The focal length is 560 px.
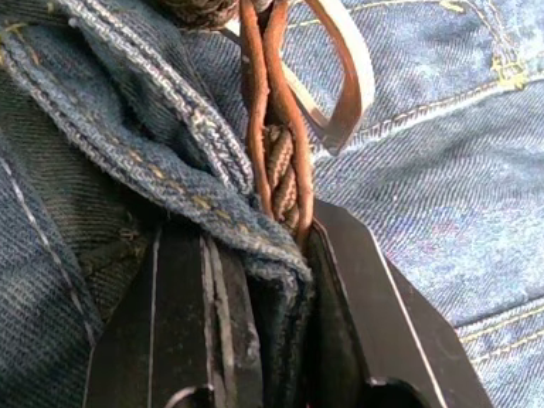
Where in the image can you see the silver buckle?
(326,60)

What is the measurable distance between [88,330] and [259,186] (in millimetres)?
34

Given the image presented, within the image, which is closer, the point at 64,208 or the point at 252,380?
the point at 252,380

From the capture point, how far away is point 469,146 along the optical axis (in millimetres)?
139

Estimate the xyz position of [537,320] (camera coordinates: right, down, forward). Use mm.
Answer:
(60, 27, 134)

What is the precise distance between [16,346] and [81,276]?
0.56 inches

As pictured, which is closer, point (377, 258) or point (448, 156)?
point (377, 258)

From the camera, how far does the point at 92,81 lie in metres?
0.081

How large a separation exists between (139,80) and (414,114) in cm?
7.5

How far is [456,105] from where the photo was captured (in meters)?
0.145

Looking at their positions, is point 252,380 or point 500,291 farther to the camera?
point 500,291

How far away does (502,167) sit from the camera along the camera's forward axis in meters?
0.140

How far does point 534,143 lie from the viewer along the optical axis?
15.8 centimetres

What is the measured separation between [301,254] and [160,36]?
0.039 meters

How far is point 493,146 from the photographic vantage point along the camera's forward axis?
0.145 metres

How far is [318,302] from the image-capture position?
0.071 meters

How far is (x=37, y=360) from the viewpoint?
0.253 feet

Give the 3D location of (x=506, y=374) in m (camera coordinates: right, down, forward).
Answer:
(0.050, 0.037, 0.124)
